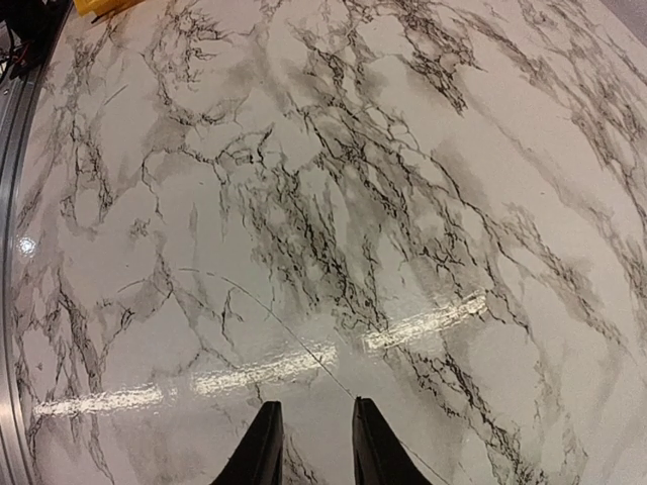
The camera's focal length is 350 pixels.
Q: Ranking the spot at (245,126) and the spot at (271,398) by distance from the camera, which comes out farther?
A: The spot at (245,126).
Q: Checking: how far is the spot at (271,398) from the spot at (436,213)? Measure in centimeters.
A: 14.1 centimetres.
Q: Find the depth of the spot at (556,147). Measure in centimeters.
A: 20.5 centimetres.
